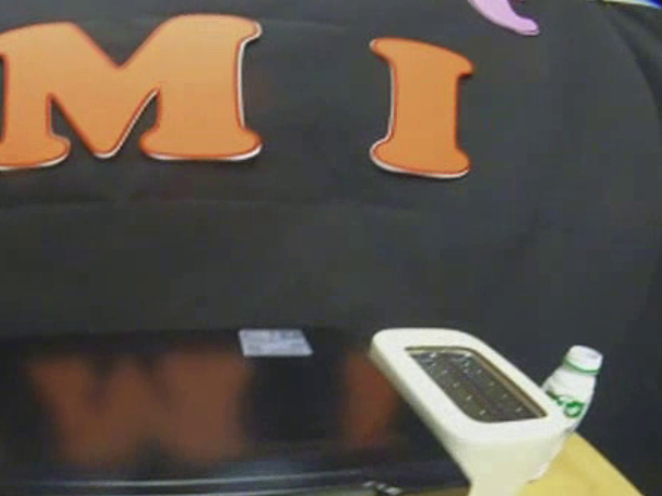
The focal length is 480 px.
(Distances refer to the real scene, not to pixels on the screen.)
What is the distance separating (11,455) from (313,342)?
10.50 inches

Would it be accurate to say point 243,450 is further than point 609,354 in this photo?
No

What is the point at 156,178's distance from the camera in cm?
64.8

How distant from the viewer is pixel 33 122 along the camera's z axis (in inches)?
22.77

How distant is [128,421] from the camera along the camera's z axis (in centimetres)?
24.3

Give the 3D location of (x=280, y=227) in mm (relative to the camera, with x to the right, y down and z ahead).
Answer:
(-72, -35, 711)

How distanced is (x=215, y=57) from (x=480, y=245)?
0.52 meters

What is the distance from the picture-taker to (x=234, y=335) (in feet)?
1.33

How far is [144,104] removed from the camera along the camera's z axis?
621mm

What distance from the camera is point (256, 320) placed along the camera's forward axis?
73.1 cm

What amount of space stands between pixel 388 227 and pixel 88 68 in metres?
0.51

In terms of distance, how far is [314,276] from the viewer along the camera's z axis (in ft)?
2.42

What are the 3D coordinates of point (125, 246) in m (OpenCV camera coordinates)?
(-0.291, -0.011, 0.655)

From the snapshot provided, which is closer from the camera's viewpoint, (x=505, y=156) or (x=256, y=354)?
(x=256, y=354)

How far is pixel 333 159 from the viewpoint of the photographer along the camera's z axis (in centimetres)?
71.0

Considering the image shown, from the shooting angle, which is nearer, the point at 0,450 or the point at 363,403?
the point at 0,450

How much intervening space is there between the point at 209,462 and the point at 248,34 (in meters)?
0.65

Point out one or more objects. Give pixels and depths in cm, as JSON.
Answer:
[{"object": "toaster oven", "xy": [154, 444], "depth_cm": 22.4}, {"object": "white pop-up toaster", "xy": [473, 415], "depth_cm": 36.6}, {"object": "small bottle", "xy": [575, 385], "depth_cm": 44.1}]
